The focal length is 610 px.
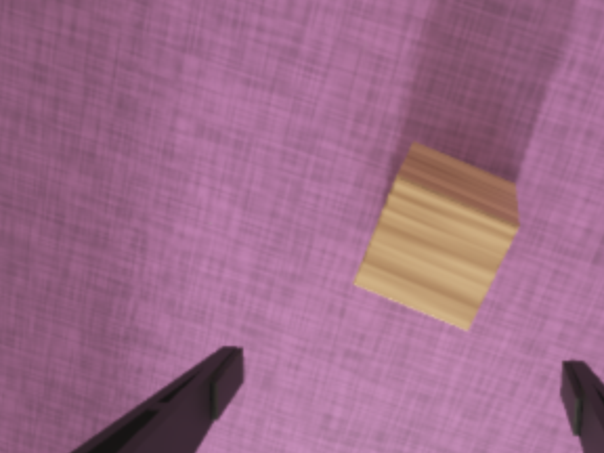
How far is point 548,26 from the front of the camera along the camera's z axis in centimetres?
18.5

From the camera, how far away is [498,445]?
255mm

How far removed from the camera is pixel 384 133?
217 millimetres

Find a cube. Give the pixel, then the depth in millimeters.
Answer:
(441, 235), 182 millimeters

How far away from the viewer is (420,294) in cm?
19.2
